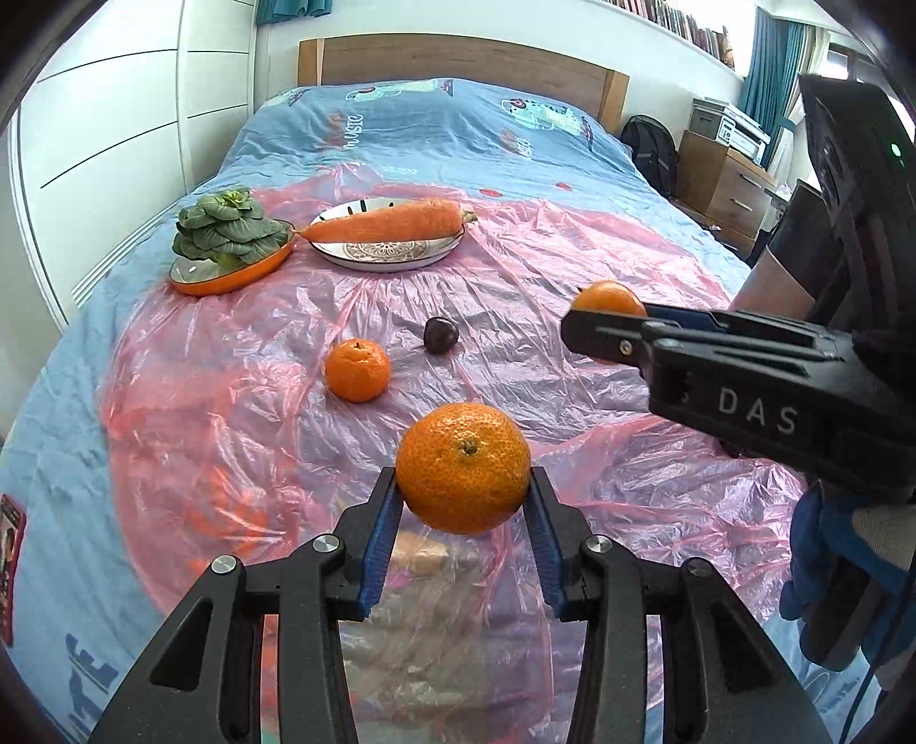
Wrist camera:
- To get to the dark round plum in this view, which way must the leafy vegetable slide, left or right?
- right
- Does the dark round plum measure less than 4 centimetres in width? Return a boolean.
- true
